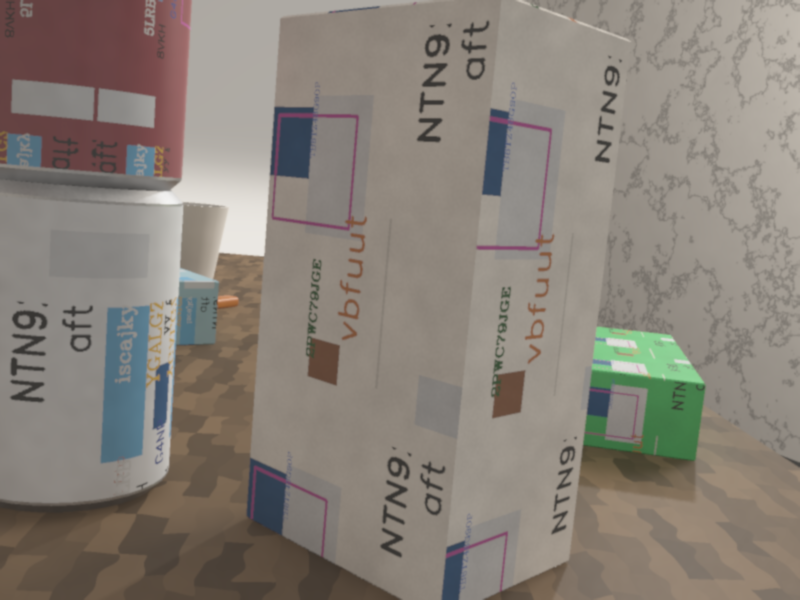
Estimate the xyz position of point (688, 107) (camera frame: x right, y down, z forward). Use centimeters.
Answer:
(130.5, -87.1, 394.5)

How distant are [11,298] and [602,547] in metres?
0.22

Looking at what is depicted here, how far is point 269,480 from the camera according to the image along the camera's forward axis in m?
0.29

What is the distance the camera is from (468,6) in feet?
0.75

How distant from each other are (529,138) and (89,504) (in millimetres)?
189

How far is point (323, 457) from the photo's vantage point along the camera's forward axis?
27.5cm

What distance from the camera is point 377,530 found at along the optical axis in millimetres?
259

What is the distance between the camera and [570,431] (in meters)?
0.28

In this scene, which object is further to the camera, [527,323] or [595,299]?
[595,299]

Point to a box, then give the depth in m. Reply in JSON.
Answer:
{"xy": [433, 288], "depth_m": 0.241}

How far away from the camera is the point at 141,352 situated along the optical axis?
0.984 ft

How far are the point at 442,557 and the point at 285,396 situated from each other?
7.8 cm

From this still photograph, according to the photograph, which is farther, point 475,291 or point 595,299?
point 595,299

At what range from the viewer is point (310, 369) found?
278 millimetres

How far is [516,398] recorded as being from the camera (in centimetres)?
25.4

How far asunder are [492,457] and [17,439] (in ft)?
0.51

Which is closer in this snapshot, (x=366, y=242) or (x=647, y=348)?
(x=366, y=242)

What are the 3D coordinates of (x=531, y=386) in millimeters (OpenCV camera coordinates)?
(39, 26, 259)
